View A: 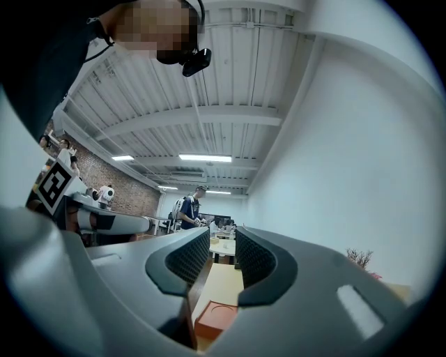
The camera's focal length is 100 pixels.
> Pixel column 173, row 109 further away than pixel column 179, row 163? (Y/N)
N
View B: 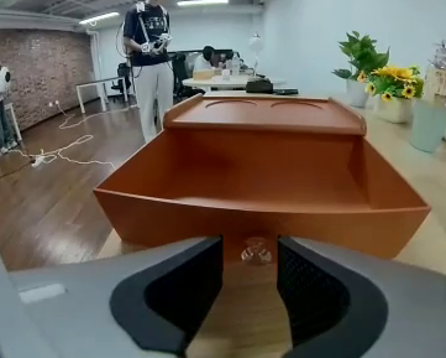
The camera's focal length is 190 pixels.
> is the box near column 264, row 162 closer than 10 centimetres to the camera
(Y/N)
N
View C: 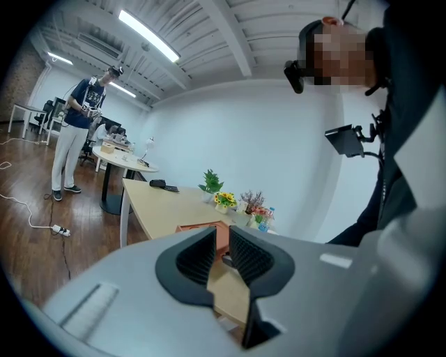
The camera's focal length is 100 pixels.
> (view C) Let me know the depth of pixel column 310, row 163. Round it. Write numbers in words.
one hundred one centimetres
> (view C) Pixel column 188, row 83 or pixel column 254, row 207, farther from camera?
pixel column 188, row 83
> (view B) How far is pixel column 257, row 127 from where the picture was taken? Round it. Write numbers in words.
twenty centimetres
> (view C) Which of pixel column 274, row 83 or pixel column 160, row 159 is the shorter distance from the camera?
pixel column 274, row 83
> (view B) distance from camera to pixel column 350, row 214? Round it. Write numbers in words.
eleven centimetres
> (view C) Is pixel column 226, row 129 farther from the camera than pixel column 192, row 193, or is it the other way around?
pixel column 226, row 129
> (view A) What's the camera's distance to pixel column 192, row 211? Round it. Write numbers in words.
two hundred five centimetres
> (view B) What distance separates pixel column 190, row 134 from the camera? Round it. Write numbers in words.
twenty-four centimetres
